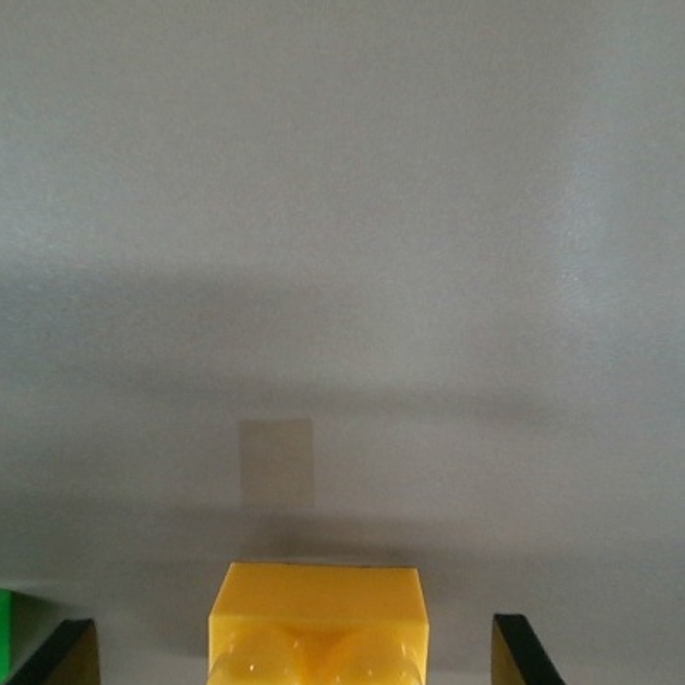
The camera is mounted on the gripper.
how to center the jaws on the yellow block? left or right, up or down, how much
2 mm right, 16 mm down
How far does the arm still need to advance before the fingertips are even with the yellow block?
26 mm
